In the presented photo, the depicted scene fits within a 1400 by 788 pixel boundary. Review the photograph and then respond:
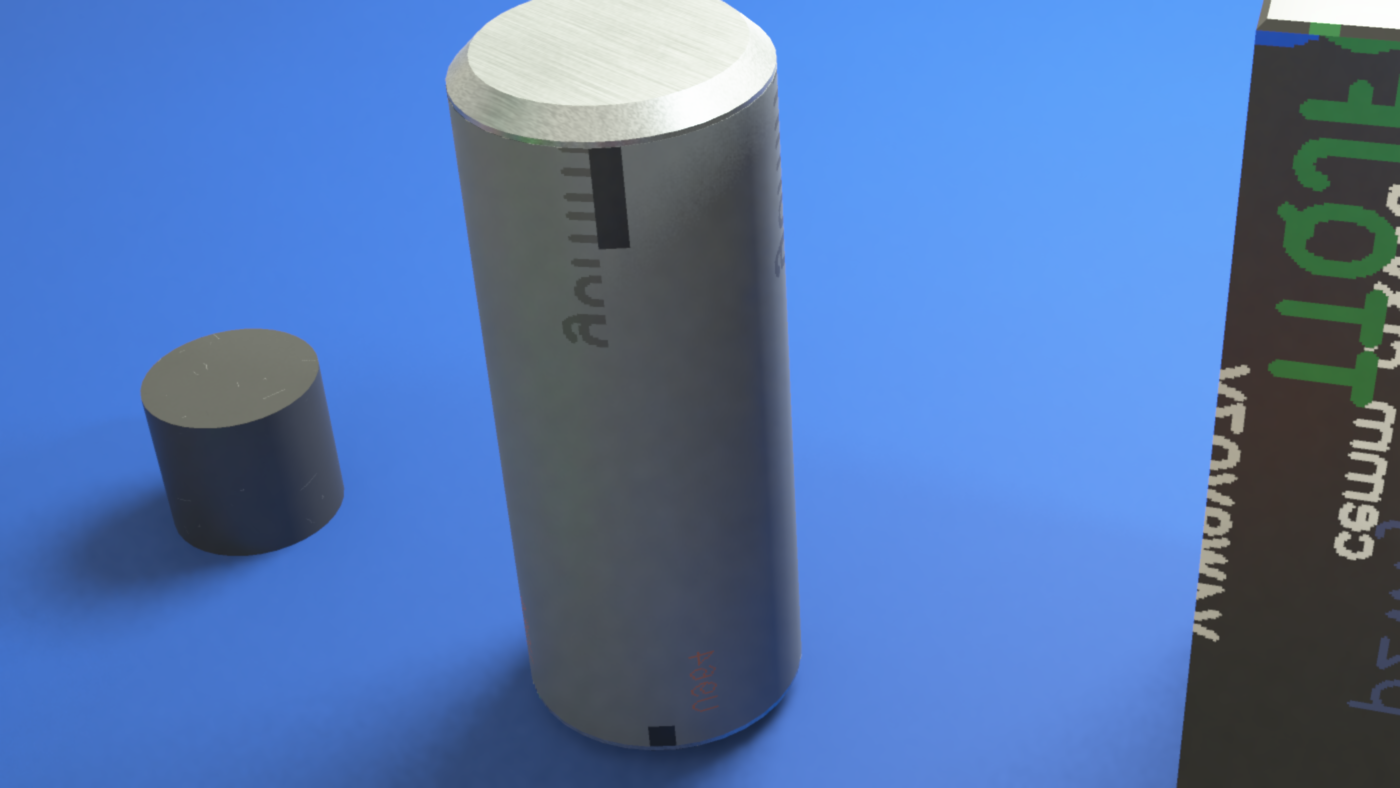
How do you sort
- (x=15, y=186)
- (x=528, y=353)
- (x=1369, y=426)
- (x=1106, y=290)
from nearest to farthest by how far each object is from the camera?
(x=1369, y=426) < (x=528, y=353) < (x=1106, y=290) < (x=15, y=186)

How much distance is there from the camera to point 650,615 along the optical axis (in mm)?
352

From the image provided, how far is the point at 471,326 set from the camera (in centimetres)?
50.3

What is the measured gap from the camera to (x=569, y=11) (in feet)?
1.079

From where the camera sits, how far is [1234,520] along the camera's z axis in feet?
0.656

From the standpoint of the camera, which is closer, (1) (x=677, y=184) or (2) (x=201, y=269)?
(1) (x=677, y=184)

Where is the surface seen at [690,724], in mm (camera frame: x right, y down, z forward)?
(-2, 61, 367)

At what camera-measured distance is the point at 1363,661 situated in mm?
205

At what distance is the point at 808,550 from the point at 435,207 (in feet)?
0.604

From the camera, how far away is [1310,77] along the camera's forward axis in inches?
6.76

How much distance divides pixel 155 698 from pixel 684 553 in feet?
0.399

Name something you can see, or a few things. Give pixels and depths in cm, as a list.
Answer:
- cylinder (244, 441): 41.6 cm

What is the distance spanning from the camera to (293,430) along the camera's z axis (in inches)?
16.59

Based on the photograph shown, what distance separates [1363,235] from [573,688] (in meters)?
0.218

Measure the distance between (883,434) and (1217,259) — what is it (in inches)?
4.43

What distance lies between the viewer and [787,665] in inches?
14.86

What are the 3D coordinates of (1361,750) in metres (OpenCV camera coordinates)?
(0.070, 0.038, 0.211)

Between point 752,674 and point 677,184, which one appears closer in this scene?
point 677,184
